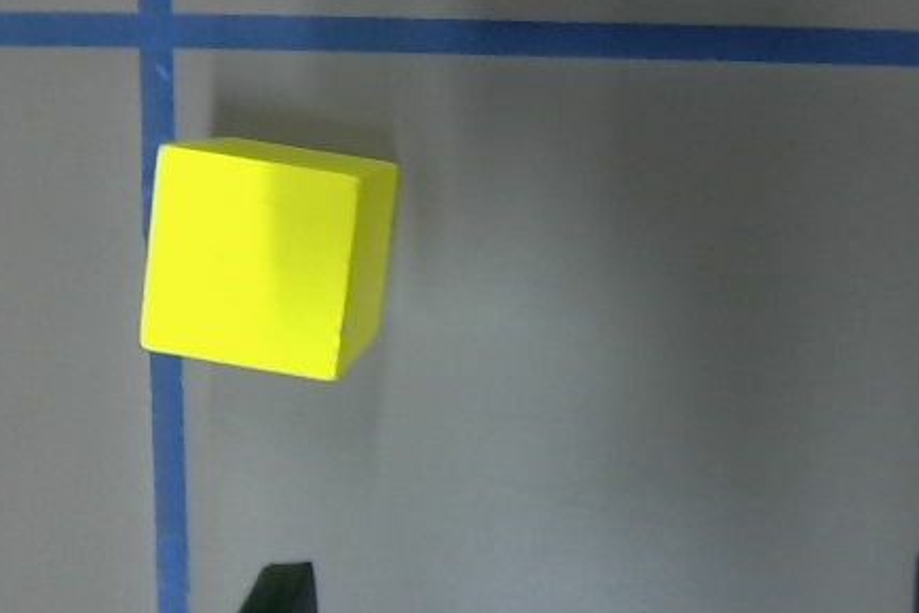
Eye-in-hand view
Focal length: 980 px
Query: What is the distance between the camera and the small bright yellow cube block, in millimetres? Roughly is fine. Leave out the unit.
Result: 237
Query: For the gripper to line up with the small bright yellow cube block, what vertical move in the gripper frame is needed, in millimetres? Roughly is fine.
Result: up by 46
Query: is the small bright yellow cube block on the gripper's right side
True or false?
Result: False
